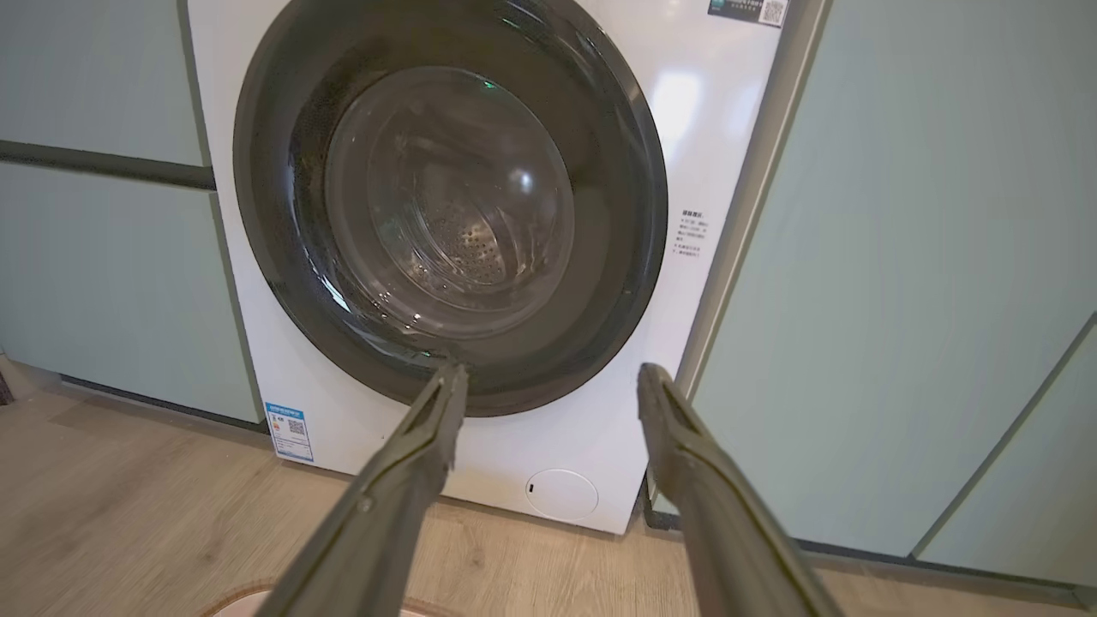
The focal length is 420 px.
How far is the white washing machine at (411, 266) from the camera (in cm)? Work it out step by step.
Physical size ≈ 61.4 cm
Edge pixels: (231, 266), (709, 266)
Size in pixels = 709 − 231 = 478 px
Distance = focal length × physical size / size in pixels = 420 × 61.4 / 478 = 53.9 cm
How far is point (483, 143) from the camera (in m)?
0.475
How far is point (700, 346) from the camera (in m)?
0.534
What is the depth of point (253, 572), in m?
0.571
